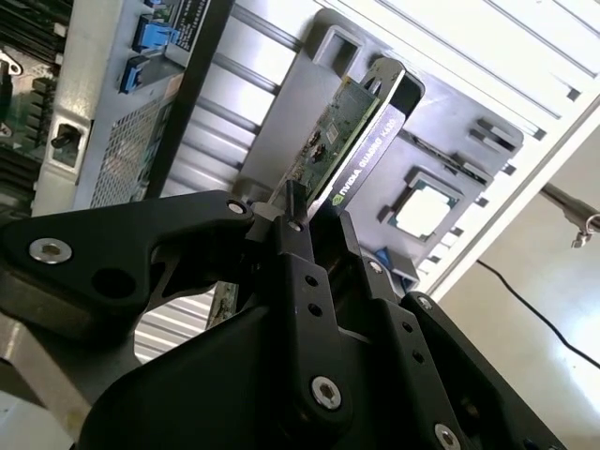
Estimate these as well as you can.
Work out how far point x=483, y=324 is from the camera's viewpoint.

around 161.9 cm

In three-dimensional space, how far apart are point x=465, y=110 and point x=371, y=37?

around 10.4 cm

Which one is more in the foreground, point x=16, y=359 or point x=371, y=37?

point x=16, y=359

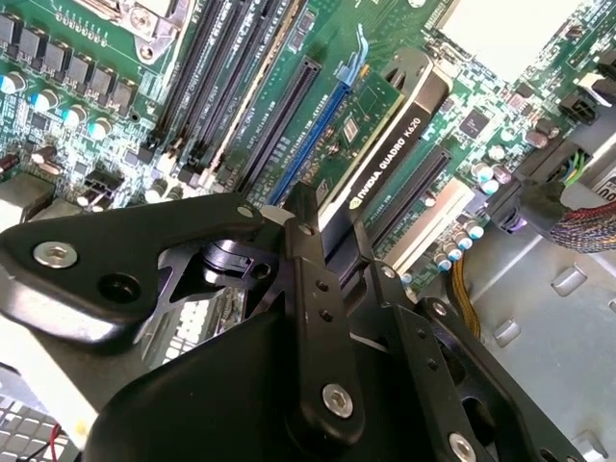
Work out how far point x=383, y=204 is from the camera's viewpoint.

around 21.6 cm

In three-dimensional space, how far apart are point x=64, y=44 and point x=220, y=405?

around 18.3 cm

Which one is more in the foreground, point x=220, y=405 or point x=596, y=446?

point x=220, y=405

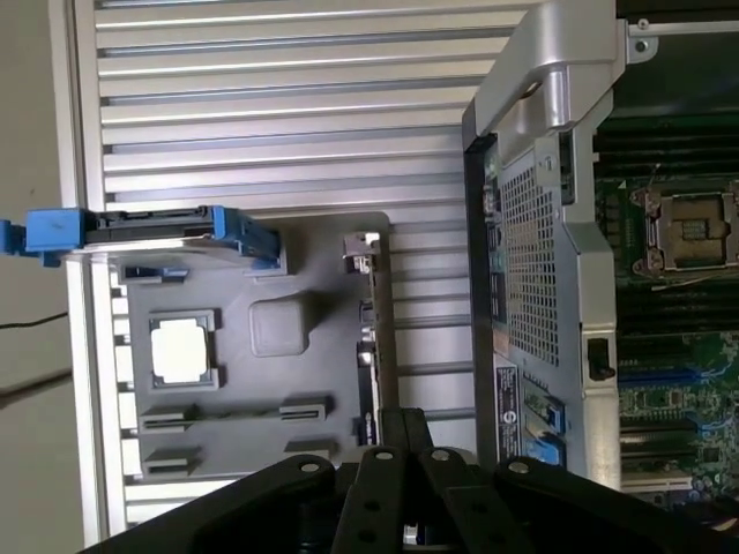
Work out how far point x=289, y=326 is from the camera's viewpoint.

around 23.5 cm

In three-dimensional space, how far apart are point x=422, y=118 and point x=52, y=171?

around 124.3 cm

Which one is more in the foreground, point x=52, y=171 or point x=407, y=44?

point x=407, y=44

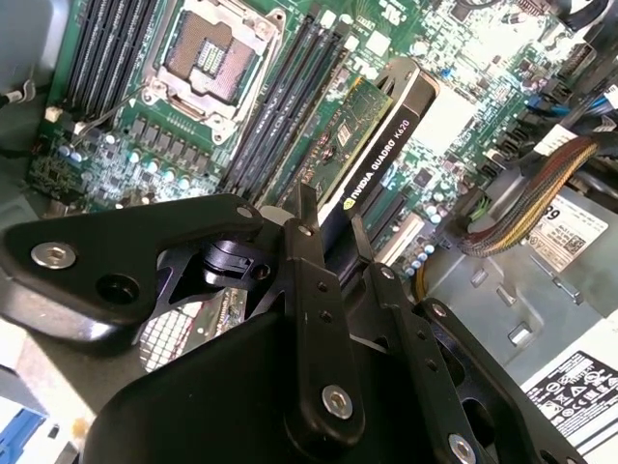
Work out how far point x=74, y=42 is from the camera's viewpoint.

around 25.9 cm

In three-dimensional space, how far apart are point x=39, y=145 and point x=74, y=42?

around 8.5 cm

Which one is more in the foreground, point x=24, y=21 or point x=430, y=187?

point x=24, y=21

